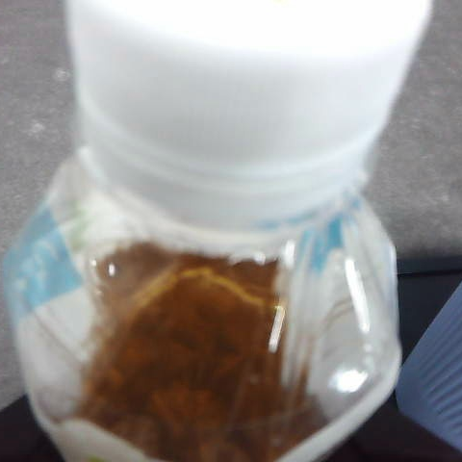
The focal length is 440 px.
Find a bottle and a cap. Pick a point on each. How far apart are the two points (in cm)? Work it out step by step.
Bottle: at (223, 348), depth ≈ 21.2 cm
Cap: at (237, 113), depth ≈ 34.2 cm
Difference in the image plane ≈ 15.1 cm
Depth difference = 34.2 - 21.2 = 13.0 cm
Total distance = √(difference in the image plane² + depth difference²) = √(15.1² + 13.0²) = 19.9 cm
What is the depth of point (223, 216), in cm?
31.2
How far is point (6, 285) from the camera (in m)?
0.264
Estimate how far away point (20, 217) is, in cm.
29.7
